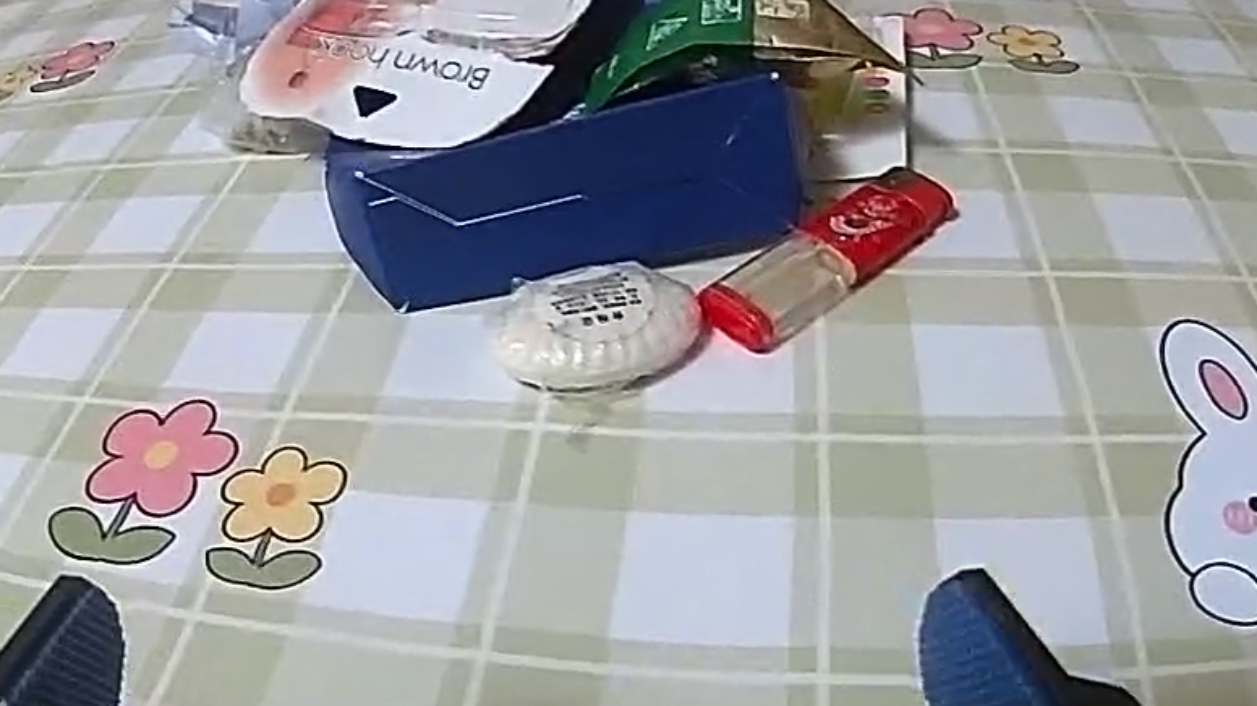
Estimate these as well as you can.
> Estimate the actual length of the white round packet @ (593, 331). In mm, please.
50
> When you look at this picture and think about how far things are from the camera, which would you say is nearer, the blue box or the checked table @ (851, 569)?
checked table
> Let me check the distance from the white round packet @ (593, 331) to the blue box @ (574, 195). In mm, please.
42
> What's the distance to the red packet @ (825, 240) from the camera position? In mm, please.
255
